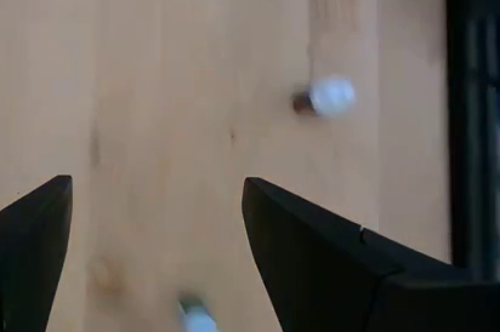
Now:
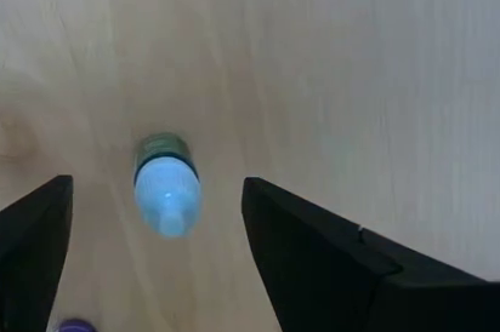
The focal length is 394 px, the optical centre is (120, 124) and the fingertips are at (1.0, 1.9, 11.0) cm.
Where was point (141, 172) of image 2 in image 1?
[188, 314]
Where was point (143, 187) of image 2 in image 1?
[190, 323]
